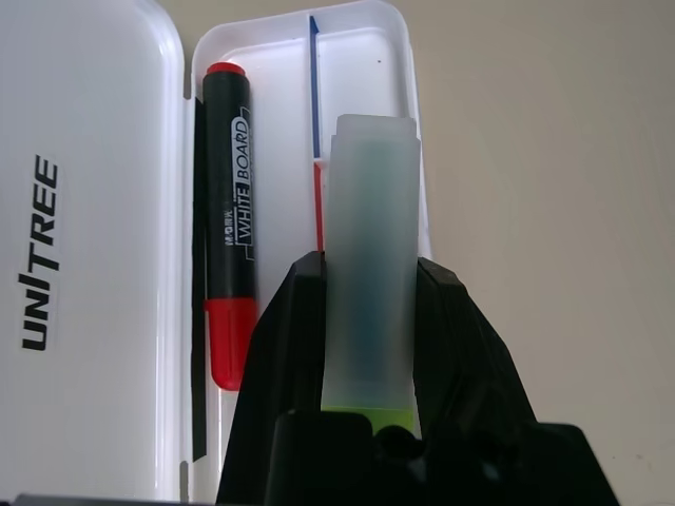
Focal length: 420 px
The light green-and-white bar @ (369, 189) lies at roughly 0.109 metres from the camera.
Seen from the camera, pixel (618, 199) lies at a depth of 0.141 metres.
The red marker @ (230, 263) is at a depth of 0.149 metres.
Measured from the camera, pixel (238, 318) is 0.147 metres away.
